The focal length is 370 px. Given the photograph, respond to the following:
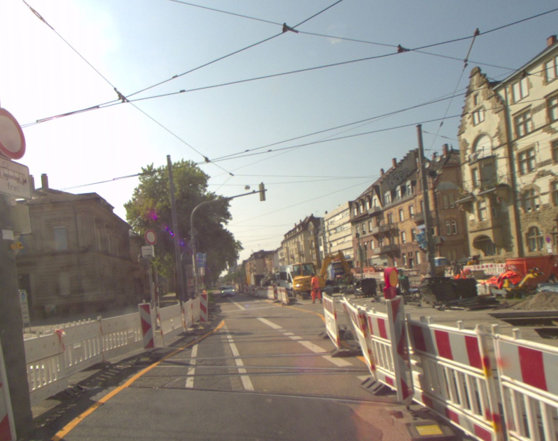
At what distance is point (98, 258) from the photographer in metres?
30.4

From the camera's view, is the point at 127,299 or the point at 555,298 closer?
the point at 555,298

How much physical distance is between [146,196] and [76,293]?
53.5ft

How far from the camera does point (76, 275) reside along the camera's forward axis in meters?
29.2

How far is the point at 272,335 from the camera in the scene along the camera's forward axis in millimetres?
11335

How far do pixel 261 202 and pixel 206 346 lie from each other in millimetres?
10590

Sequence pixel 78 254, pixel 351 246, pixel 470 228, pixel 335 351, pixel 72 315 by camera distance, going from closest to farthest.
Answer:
pixel 335 351 < pixel 72 315 < pixel 78 254 < pixel 470 228 < pixel 351 246

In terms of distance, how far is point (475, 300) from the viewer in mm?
14791

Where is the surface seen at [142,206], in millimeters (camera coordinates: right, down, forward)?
(-16433, -1747, 42899)

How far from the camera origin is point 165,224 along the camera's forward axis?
129ft

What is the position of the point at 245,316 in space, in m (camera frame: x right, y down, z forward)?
(-1.89, 5.07, 19.06)

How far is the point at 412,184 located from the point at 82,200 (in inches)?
1827

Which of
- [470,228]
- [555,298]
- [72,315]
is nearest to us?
[555,298]

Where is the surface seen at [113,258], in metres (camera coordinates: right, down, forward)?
(-17.01, 3.68, 35.55)

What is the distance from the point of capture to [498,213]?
42754 millimetres

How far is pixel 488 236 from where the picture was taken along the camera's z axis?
4474cm

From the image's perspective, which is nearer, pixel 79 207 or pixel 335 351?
pixel 335 351

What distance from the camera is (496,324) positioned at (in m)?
11.3

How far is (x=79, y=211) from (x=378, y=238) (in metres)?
53.1

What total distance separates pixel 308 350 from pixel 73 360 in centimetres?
525

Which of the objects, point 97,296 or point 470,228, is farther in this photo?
point 470,228

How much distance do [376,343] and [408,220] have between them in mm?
58734

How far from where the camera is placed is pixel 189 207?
1672 inches
